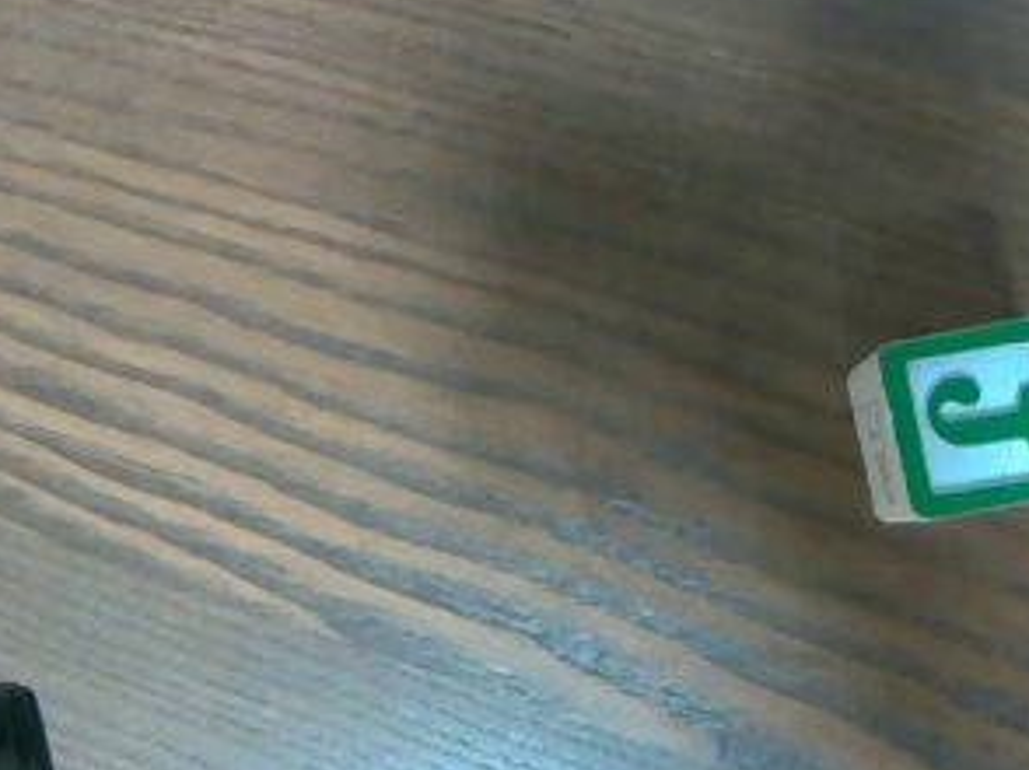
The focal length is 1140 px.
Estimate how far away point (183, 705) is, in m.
0.222
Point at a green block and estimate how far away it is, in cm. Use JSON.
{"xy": [967, 418], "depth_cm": 18.9}
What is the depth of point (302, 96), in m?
0.239
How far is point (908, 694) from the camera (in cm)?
21.1
